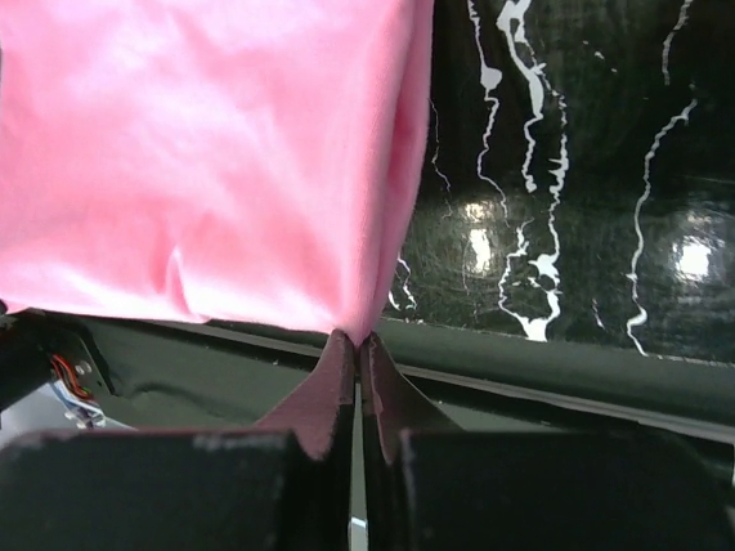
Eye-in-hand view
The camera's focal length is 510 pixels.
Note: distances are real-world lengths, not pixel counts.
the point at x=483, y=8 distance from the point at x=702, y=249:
10.2 centimetres
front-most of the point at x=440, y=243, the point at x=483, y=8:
the point at x=483, y=8
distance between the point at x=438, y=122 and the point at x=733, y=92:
8.7 centimetres
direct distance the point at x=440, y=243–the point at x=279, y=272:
6.7 centimetres
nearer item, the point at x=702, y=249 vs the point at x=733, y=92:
the point at x=733, y=92
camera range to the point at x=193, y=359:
35.4 centimetres
